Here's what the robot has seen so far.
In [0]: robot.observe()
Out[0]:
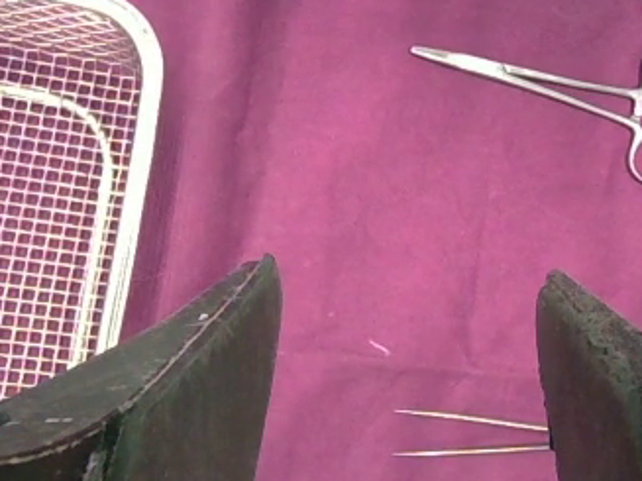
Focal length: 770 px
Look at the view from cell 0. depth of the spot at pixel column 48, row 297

30.4 cm

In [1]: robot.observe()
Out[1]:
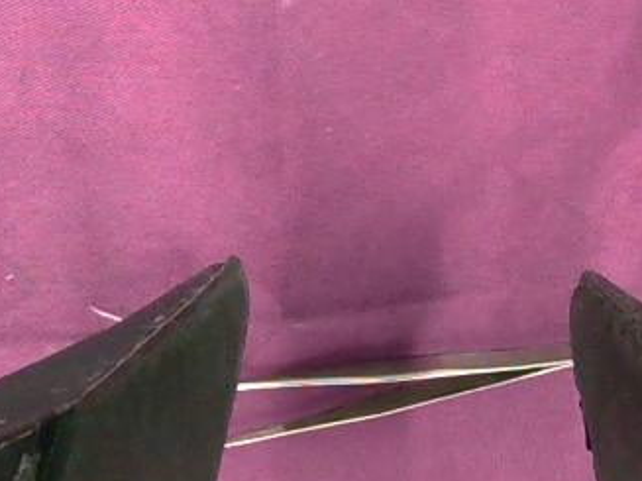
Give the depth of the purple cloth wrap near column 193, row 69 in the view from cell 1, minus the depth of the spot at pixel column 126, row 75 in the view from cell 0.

-13.4 cm

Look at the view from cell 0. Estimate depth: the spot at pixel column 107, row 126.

30.8 cm

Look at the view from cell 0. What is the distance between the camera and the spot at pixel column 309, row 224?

32.0 cm

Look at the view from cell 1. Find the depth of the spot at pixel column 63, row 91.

17.3 cm

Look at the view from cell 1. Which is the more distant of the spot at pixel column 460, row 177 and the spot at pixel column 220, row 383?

The spot at pixel column 460, row 177

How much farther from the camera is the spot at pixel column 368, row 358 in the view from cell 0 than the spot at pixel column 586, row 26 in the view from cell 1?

13.7 cm

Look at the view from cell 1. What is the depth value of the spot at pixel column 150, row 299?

19.2 cm

